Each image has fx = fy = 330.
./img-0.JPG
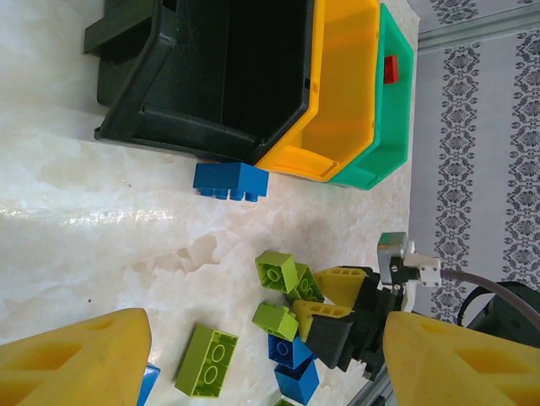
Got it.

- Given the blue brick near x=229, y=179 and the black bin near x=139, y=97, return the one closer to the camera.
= black bin
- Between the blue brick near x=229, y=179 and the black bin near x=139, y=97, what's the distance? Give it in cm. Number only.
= 8.9
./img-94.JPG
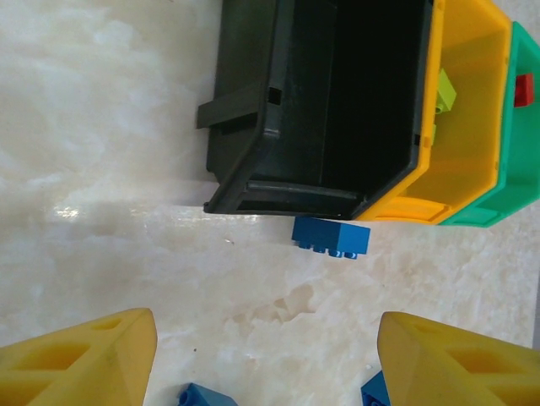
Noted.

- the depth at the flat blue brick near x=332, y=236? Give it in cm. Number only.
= 22.6
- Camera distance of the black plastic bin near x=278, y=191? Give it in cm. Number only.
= 19.3
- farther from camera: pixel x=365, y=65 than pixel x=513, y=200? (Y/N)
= N
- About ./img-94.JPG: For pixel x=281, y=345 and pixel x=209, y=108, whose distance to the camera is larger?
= pixel x=281, y=345
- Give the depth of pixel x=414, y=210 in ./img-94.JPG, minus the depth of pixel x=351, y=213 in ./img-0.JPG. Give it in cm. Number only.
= -20.9
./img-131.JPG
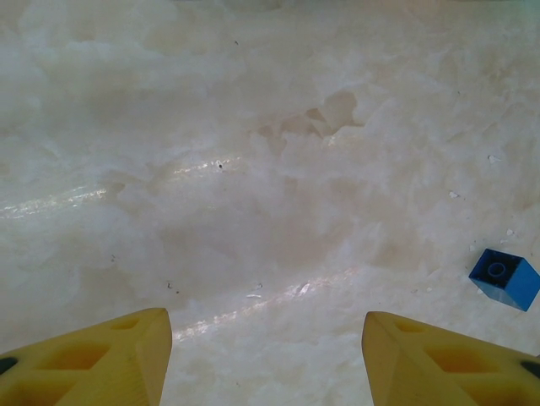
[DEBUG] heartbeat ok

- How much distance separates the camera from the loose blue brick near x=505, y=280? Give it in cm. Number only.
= 26.6
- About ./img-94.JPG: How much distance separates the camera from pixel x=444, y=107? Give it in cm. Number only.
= 28.1
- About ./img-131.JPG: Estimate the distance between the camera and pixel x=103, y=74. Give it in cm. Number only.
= 17.7
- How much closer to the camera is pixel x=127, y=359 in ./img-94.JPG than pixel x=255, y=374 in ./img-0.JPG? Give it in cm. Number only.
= 25.1
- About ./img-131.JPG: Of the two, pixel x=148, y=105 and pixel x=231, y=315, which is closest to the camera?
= pixel x=148, y=105
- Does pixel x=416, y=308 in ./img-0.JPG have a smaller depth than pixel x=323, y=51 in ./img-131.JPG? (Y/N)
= N
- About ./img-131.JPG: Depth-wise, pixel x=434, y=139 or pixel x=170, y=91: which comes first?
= pixel x=170, y=91
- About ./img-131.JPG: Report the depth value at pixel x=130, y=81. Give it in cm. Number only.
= 18.2
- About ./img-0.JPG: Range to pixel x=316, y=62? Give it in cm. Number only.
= 23.4
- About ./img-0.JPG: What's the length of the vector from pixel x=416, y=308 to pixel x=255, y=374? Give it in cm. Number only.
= 60.1
